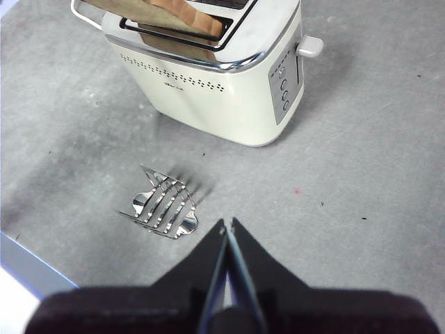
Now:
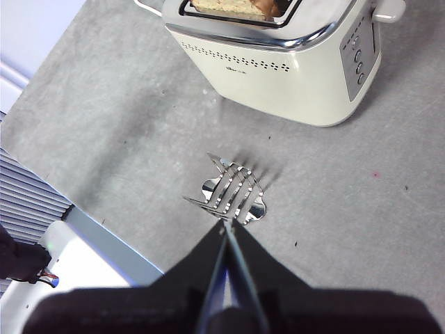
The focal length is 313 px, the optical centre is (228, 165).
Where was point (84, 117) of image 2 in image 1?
[4, 123]
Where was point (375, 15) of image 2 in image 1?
[299, 50]
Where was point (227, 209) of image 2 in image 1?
[157, 223]
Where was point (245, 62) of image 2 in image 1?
[183, 80]
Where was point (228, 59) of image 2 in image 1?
[167, 75]
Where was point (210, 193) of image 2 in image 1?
[141, 208]
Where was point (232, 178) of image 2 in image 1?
[165, 192]
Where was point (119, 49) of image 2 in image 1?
[51, 56]
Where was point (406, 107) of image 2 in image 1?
[323, 134]
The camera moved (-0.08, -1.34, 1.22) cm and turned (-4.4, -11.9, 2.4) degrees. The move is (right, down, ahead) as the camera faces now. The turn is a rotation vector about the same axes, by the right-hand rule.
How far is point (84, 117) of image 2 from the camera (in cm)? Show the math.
Match in image 1: (4, 123)
Lens distortion: small
Corrected for the turn = (4, 123) rotated by (4.4, 11.9, -2.4) degrees = (87, 112)
Disparity in y = 112 − 117 = -5 px, too small to triangulate
Depth by eye ≈ 69.7 cm
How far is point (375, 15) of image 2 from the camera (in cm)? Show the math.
Match in image 1: (299, 50)
Lens distortion: small
Corrected for the turn = (299, 50) rotated by (4.4, 11.9, -2.4) degrees = (370, 7)
Disparity in y = 7 − 15 = -8 px, too small to triangulate
Depth by eye ≈ 32.5 cm
